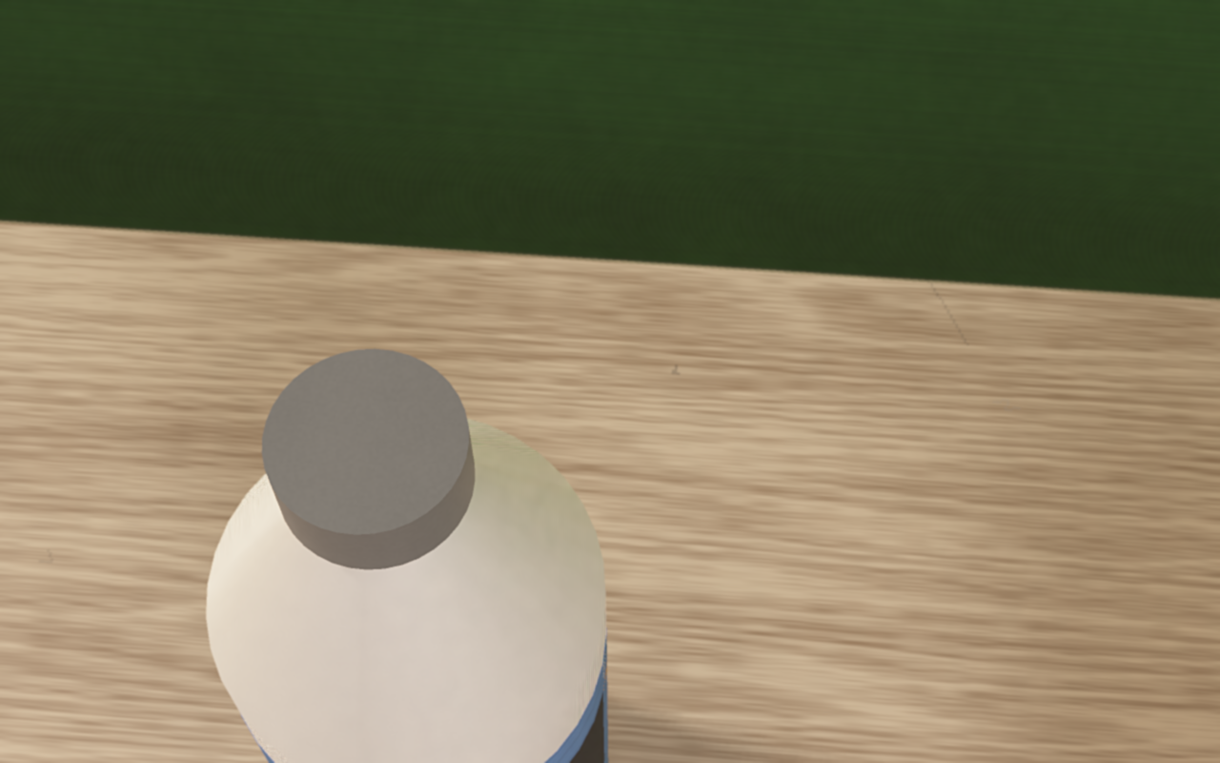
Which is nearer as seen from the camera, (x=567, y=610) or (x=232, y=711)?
(x=567, y=610)

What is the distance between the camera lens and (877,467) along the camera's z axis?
0.473m

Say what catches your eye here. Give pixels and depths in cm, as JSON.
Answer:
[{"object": "bottle", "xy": [408, 583], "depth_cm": 27.6}]

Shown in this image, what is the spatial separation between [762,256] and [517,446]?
0.524m

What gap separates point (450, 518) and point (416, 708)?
4.0 cm

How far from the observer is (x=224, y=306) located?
496 millimetres

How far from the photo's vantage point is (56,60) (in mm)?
743

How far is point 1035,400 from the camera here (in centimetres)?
48.2

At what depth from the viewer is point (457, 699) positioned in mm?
291

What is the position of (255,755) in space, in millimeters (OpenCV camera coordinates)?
(-85, 90, 437)

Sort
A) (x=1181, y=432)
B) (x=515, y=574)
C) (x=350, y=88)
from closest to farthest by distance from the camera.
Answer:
(x=515, y=574)
(x=1181, y=432)
(x=350, y=88)

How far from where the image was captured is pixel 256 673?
0.298 meters

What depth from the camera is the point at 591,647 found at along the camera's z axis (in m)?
0.308

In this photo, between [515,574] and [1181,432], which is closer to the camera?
[515,574]

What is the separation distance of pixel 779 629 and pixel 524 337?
0.106 m

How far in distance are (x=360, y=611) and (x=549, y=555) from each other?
3.6 centimetres

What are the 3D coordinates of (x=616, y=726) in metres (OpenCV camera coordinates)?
(0.002, 0.083, 0.440)

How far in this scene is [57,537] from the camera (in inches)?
18.27
